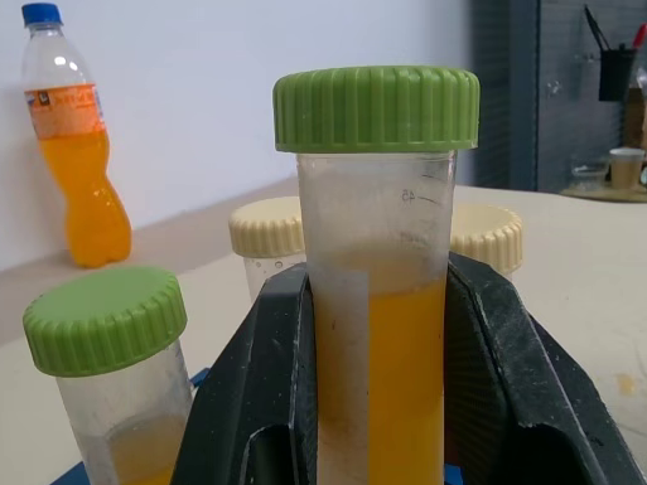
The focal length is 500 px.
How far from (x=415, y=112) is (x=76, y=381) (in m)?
0.090

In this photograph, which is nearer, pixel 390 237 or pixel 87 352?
pixel 390 237

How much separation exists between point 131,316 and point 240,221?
65mm

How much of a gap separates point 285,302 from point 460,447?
0.114ft

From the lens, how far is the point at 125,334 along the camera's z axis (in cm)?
10.4

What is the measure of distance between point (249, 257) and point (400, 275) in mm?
94

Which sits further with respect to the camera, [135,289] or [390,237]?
[135,289]

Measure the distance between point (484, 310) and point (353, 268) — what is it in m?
0.021

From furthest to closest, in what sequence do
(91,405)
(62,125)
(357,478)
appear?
(62,125)
(91,405)
(357,478)

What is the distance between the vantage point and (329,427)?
0.088 meters

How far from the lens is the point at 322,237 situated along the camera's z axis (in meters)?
0.081

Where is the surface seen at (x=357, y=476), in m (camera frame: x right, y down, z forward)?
(0.006, 0.041, 0.088)

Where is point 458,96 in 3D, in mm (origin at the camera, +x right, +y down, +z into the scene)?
(19, -21, 70)

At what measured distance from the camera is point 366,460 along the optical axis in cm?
8.6

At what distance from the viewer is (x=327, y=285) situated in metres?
0.082

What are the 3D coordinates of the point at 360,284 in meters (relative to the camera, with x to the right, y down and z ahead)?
(0.006, 0.007, 0.079)

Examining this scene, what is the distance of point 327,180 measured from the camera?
0.254 feet

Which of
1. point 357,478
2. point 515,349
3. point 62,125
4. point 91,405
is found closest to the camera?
point 515,349

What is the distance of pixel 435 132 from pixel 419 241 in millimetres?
17

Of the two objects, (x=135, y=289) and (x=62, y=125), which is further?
(x=62, y=125)

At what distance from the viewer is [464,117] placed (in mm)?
72

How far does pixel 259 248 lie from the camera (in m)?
0.161

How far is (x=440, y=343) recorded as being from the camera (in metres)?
0.084
